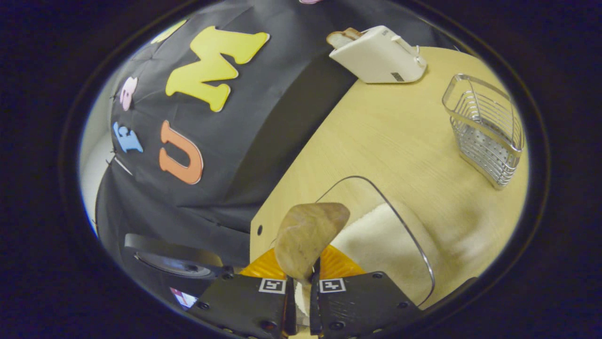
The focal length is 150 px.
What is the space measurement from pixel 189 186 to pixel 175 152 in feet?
0.735

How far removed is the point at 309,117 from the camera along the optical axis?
51.1cm

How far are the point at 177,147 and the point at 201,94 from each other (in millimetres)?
316

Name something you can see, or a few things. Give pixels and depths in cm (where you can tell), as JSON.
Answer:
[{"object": "container", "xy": [414, 245]}, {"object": "wire chopstick holder", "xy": [489, 127]}, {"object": "white toaster", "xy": [376, 54]}, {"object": "white rice", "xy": [376, 245]}, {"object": "wooden spoon", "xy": [308, 235], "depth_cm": 8.0}]

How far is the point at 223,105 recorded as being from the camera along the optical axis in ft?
1.419

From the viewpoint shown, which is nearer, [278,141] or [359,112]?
[359,112]

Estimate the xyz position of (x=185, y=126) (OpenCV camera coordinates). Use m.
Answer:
(-0.488, -0.222, 0.461)

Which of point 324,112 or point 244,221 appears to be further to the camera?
point 244,221

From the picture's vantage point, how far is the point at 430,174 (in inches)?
6.66

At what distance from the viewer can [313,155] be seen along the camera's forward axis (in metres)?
0.513

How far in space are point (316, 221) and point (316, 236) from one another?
1.0cm

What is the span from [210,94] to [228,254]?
0.899m

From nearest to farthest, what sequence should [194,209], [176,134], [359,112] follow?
[359,112] → [176,134] → [194,209]

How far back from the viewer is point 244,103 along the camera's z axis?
0.439 metres

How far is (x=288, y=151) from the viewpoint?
23.51 inches

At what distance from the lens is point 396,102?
27.0 centimetres

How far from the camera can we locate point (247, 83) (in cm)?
38.9

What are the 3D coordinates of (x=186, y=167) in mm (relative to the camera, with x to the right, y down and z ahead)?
(-566, -33, 581)
